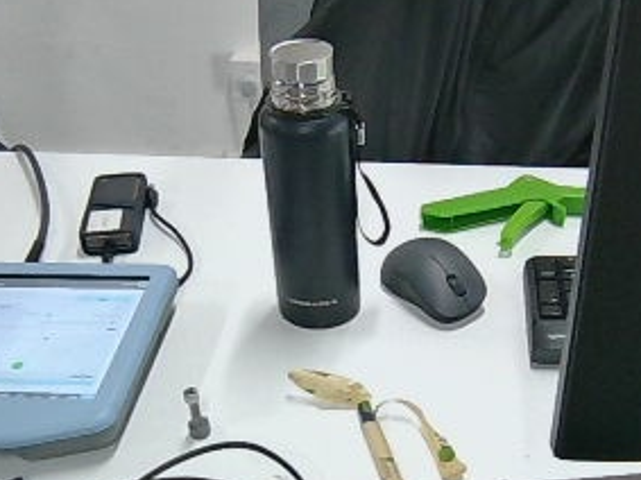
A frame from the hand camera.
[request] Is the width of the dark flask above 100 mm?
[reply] No.
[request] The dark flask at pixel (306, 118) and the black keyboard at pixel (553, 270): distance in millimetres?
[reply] Approximately 258 mm.
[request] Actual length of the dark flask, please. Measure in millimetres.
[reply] Approximately 229 mm.
